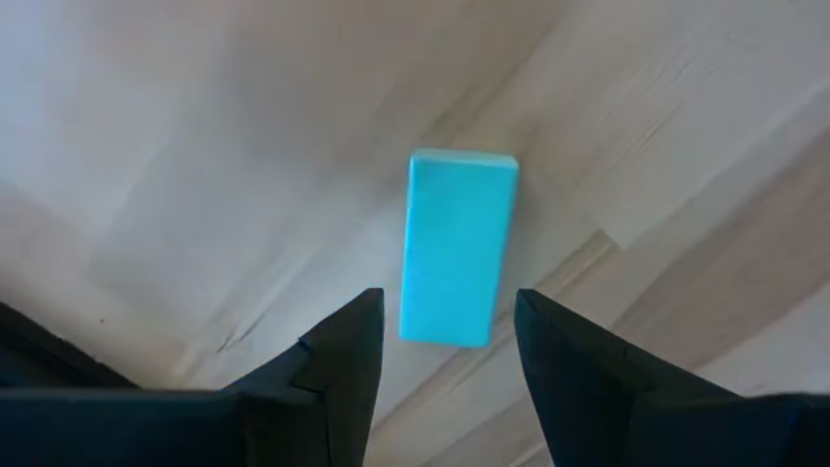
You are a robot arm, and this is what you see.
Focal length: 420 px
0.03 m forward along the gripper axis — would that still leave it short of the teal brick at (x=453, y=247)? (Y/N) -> N
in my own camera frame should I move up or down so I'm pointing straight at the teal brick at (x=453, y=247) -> up
